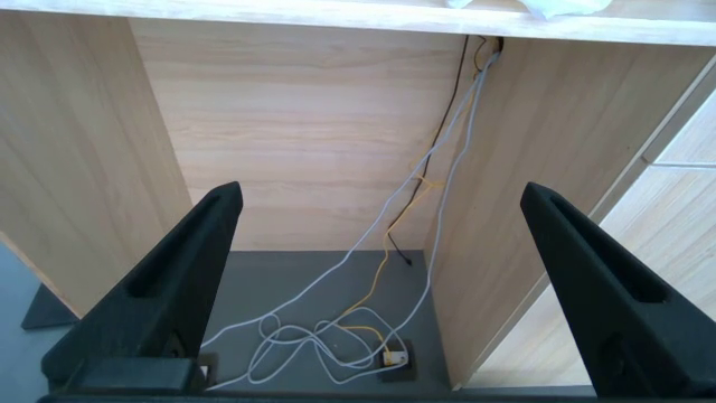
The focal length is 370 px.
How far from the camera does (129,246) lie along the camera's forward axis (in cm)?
75.0

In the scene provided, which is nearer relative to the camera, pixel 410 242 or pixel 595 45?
pixel 595 45

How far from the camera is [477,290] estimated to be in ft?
2.909

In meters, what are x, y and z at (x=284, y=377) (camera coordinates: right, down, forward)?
(-0.202, 0.436, 1.040)

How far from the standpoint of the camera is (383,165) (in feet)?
3.400

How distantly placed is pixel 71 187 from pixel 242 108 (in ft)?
1.323

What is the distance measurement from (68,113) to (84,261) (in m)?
0.236

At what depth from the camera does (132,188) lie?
759mm

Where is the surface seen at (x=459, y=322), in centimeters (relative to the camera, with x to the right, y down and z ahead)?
(26.2, 27.7, 100.3)

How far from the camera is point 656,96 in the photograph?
16.73 inches

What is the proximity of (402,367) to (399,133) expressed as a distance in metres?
0.643

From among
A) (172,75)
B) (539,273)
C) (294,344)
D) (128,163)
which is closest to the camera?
(539,273)

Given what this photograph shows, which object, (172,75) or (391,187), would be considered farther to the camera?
(391,187)

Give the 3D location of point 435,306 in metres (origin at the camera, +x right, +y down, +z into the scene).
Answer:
(0.238, 0.277, 1.186)

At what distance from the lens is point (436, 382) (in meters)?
1.064

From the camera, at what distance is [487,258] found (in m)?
0.837

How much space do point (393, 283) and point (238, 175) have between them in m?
0.581

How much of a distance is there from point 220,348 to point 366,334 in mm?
412

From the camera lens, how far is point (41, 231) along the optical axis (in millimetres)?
539

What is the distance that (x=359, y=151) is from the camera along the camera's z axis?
1.000 m

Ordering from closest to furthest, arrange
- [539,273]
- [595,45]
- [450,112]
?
[595,45] < [539,273] < [450,112]

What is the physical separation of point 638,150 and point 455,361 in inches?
29.11
